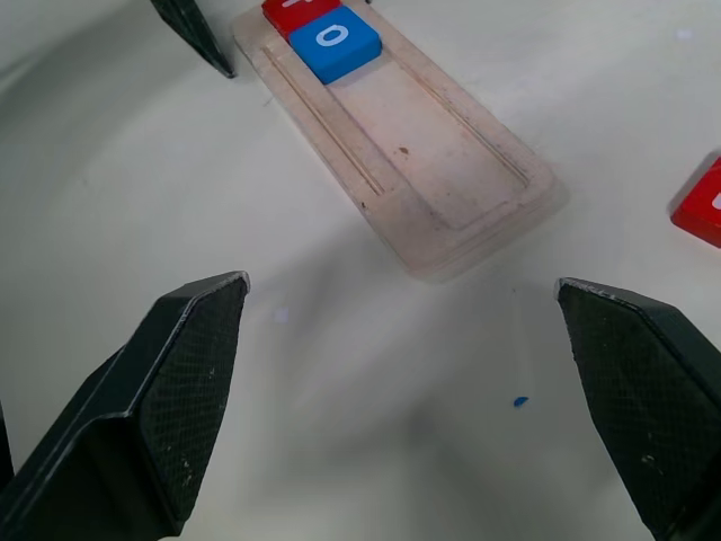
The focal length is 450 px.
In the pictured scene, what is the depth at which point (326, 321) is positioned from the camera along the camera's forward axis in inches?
5.63

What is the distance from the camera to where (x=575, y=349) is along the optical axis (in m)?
0.094

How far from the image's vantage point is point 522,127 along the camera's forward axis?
0.162 m

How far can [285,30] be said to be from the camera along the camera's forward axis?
208 millimetres

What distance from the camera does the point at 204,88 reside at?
21.1 centimetres

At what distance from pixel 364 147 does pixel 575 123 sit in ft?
0.250

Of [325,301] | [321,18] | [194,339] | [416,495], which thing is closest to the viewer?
[194,339]

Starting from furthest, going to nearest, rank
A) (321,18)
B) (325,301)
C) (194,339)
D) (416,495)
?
1. (321,18)
2. (325,301)
3. (416,495)
4. (194,339)

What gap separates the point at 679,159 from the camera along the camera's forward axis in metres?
0.142

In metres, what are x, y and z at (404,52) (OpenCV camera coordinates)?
(0.022, -0.096, 0.194)

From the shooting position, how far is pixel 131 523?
6.0cm

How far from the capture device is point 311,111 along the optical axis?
0.612ft

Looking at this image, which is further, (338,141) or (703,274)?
(338,141)

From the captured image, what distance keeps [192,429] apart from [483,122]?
0.480 ft

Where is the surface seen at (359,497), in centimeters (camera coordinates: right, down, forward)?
(0.1, 6.0, 11.6)

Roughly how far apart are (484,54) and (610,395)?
0.153m

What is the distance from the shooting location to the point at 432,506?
4.38 inches

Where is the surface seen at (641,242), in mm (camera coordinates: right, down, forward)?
(86, -8, 133)

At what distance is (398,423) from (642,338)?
7.0 centimetres

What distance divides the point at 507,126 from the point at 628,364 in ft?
0.369

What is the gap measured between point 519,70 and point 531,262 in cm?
8.7

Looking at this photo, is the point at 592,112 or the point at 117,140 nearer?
the point at 592,112

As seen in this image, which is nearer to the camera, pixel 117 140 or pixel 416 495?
pixel 416 495
